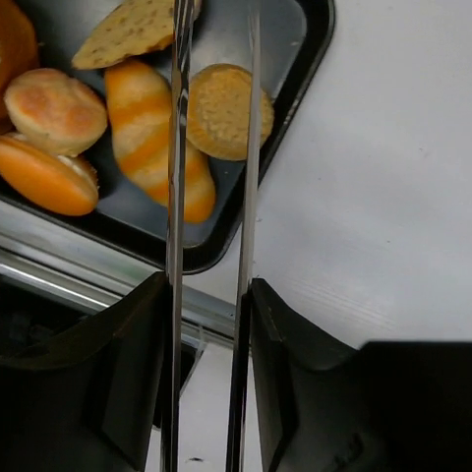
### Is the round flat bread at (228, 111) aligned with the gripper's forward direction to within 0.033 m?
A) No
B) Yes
B

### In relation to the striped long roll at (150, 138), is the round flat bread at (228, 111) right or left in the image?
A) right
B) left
A

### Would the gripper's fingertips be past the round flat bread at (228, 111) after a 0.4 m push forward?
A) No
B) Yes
B

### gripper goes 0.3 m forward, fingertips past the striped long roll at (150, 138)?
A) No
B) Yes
B

